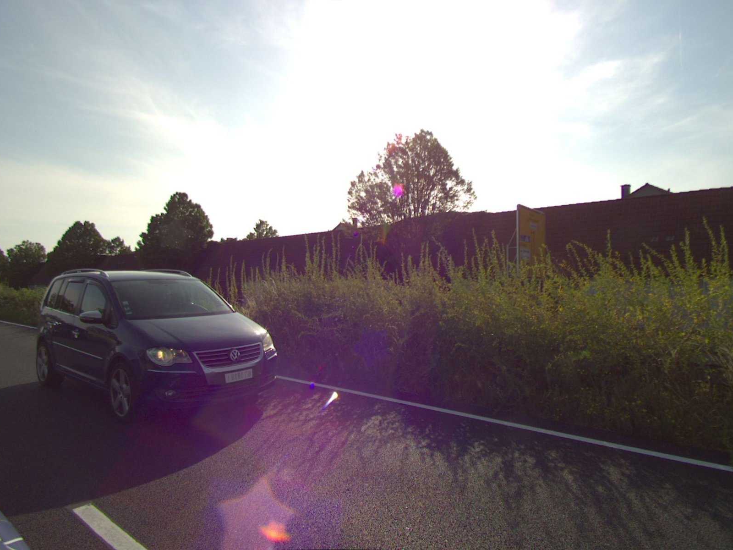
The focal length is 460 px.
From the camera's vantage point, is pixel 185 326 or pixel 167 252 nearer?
pixel 185 326

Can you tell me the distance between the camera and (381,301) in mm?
7687

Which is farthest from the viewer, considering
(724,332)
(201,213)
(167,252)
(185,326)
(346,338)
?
(201,213)

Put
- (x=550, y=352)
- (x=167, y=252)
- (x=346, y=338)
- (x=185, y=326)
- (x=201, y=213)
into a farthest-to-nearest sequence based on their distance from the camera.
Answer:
(x=201, y=213), (x=167, y=252), (x=346, y=338), (x=185, y=326), (x=550, y=352)

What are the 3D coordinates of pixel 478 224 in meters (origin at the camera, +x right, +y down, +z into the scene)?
(7.06, -3.12, 29.54)

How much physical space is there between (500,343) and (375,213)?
2295cm

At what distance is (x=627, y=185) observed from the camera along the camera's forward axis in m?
38.5

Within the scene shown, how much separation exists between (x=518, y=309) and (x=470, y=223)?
2440cm

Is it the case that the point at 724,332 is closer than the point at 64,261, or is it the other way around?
the point at 724,332

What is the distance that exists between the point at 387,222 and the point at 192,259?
28.6 meters

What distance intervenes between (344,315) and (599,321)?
411 cm

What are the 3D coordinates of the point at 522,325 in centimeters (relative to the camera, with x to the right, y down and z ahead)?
(198, 62, 594)

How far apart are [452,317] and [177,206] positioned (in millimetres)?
46775

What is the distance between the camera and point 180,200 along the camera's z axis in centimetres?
4797

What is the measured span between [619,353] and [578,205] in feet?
77.9

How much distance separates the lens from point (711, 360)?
4.91 metres

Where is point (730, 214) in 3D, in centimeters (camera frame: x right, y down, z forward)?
(1617, -263, 2141)

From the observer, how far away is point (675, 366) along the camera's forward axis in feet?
16.0

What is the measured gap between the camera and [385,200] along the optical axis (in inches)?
1061

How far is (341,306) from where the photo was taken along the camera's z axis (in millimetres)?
8121

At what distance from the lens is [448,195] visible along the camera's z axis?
27.0 metres

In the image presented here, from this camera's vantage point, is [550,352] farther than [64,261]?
No

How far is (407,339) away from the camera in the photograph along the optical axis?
6.85 m
